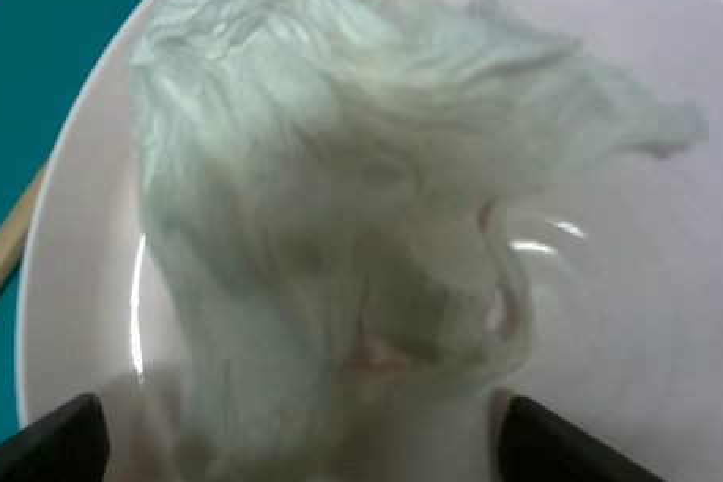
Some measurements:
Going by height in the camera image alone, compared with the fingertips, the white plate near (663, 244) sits higher.
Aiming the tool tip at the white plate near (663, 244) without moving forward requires 3 inches right and 1 inch up.
